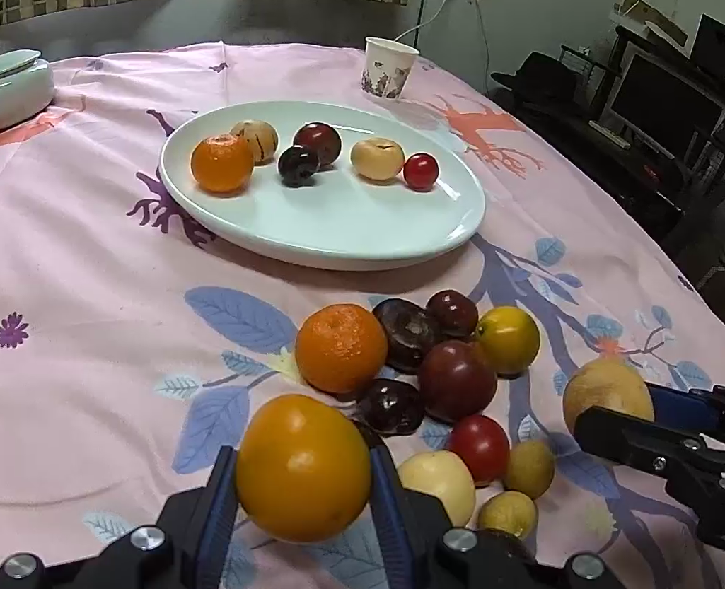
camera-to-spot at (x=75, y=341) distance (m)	0.198
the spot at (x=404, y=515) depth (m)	0.085
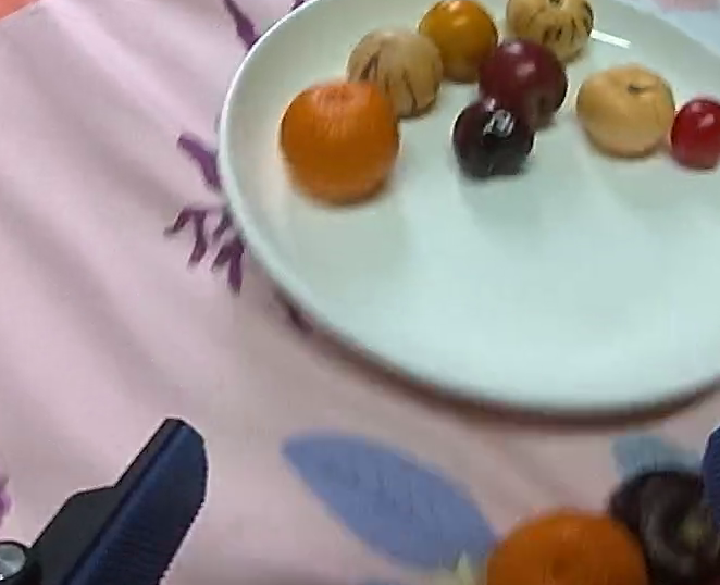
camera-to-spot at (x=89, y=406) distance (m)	0.220
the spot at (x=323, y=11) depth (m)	0.305
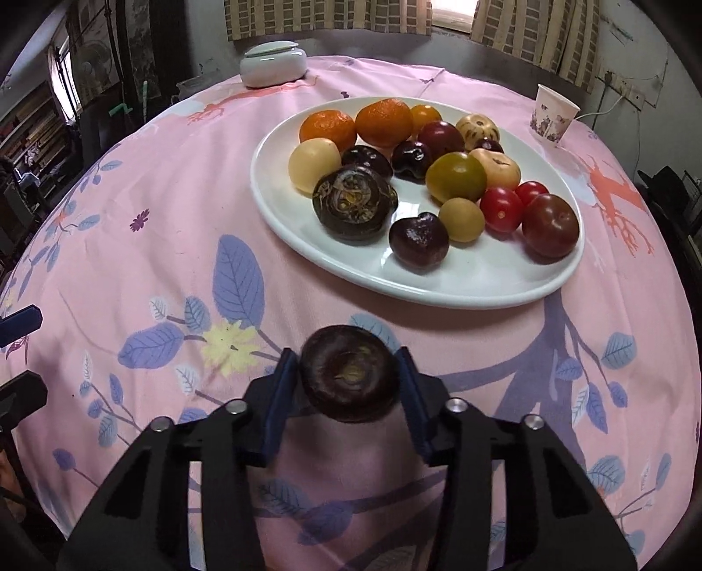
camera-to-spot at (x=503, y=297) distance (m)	0.104
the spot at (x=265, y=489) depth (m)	0.090
